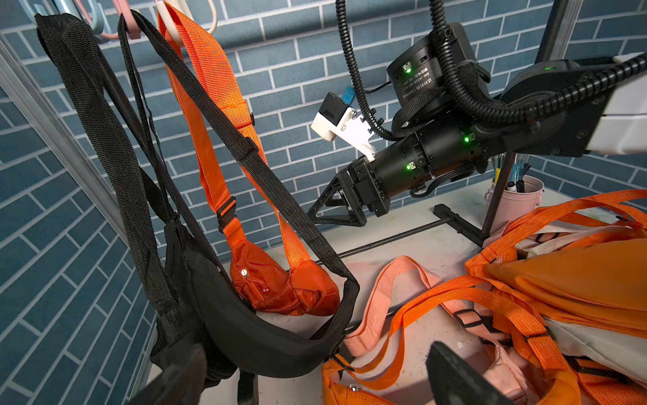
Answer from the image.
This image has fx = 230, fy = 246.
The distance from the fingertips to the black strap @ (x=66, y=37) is 29.2 centimeters.
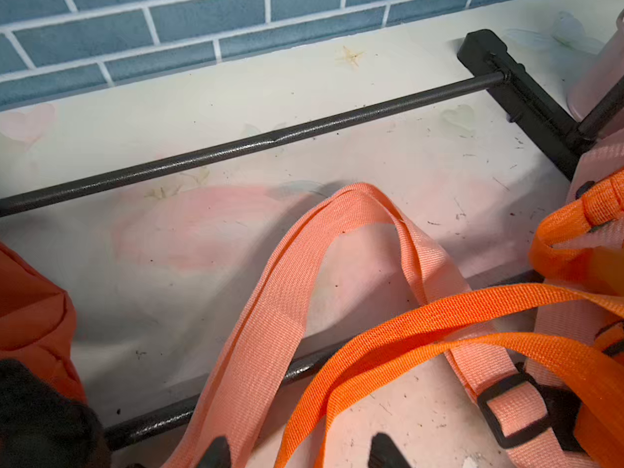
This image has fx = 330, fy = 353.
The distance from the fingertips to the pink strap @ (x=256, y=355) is 9.9 centimeters.
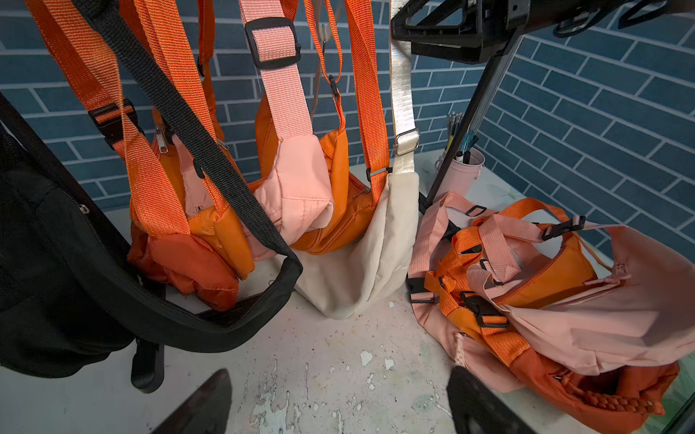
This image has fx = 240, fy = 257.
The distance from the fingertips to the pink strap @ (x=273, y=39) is 22.7 centimeters.
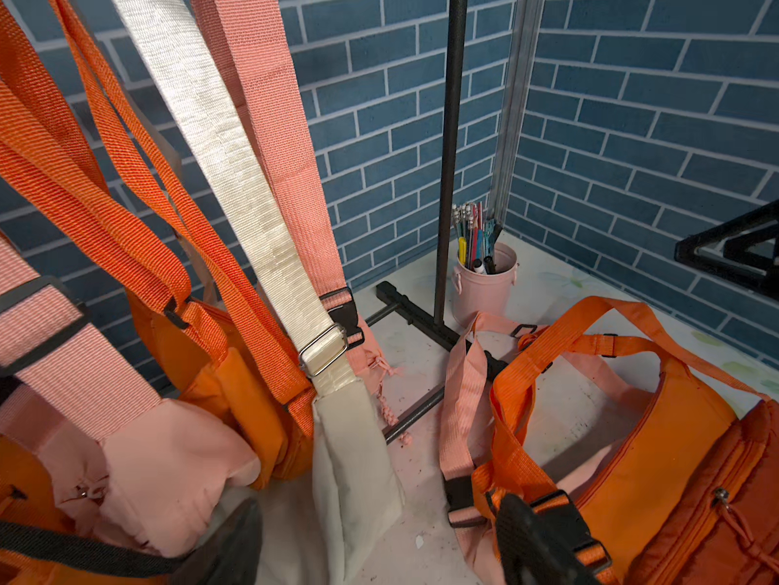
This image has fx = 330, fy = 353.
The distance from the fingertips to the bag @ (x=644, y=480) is 37.9 centimeters.
